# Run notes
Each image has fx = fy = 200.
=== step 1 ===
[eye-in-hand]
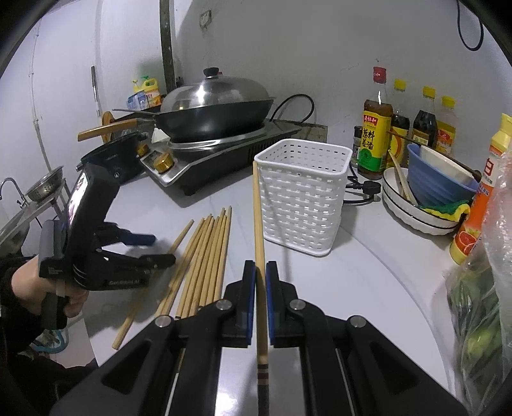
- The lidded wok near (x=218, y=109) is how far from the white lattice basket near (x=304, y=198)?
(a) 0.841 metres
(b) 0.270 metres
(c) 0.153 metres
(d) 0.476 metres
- b
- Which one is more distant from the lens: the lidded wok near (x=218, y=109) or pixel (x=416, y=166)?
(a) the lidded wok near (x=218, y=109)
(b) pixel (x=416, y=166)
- a
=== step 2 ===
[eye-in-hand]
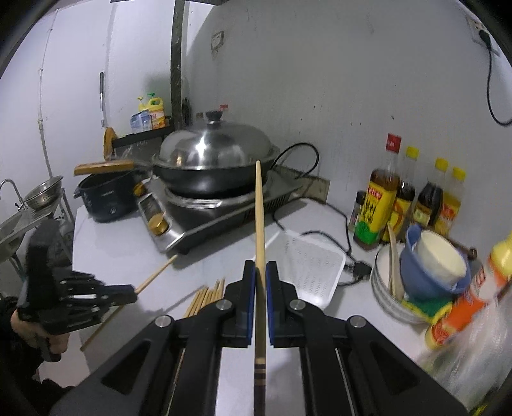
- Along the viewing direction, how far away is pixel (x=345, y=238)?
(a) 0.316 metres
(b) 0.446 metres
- b
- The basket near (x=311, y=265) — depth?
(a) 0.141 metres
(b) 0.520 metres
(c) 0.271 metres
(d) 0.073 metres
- c
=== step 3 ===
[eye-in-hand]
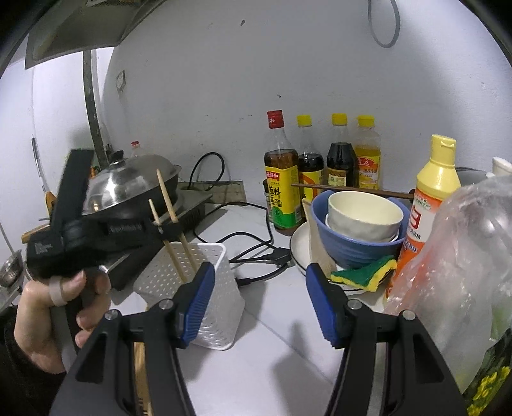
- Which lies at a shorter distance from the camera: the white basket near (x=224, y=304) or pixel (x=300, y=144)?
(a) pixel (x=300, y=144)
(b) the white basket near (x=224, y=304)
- b
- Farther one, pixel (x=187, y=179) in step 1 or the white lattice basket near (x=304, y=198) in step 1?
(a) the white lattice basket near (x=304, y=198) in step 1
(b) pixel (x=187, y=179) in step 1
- b
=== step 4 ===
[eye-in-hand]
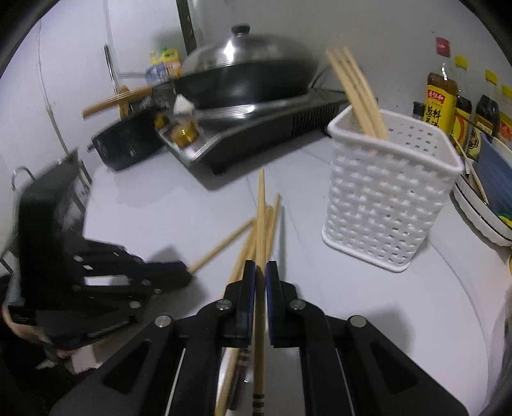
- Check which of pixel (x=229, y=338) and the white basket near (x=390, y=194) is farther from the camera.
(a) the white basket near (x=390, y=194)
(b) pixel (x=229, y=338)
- a
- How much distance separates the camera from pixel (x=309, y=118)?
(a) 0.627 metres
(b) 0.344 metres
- b
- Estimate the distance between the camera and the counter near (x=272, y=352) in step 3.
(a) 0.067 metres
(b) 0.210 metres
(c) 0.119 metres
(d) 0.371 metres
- b
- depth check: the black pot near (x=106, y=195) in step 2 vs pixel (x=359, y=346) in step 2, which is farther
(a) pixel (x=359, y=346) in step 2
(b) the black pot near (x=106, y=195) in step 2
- b
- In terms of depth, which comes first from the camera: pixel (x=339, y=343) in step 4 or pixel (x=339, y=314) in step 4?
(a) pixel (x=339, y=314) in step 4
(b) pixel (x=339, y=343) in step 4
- b
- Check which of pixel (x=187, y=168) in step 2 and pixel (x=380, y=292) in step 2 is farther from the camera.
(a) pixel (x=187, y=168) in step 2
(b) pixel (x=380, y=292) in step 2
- a
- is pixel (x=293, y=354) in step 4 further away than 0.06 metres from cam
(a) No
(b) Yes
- b
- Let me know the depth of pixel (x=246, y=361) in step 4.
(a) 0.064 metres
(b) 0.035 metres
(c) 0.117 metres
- c
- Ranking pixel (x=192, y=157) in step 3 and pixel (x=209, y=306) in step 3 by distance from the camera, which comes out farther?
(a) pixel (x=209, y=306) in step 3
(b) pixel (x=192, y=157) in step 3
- b
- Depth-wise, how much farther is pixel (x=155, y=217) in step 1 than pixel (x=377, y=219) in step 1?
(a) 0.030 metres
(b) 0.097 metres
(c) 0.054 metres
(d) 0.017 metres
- c
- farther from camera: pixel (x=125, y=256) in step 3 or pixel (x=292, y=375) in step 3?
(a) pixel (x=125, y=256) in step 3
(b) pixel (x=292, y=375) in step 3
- a
